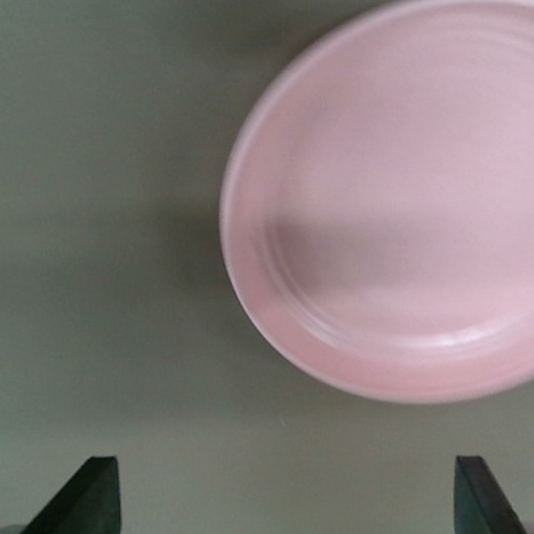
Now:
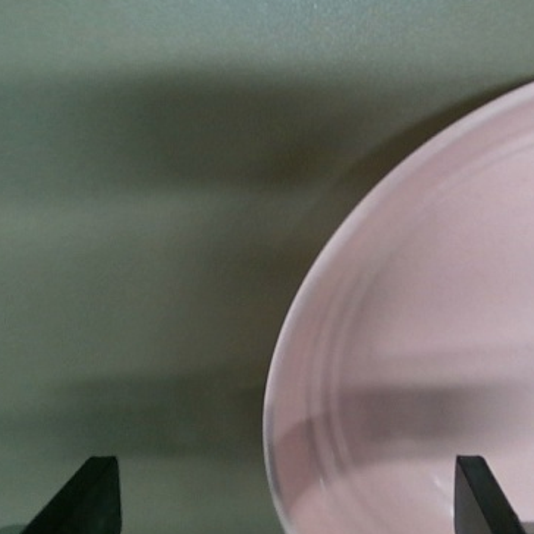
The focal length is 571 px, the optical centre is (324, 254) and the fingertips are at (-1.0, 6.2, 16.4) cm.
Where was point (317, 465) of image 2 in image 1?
[270, 281]
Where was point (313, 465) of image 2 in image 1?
[267, 281]
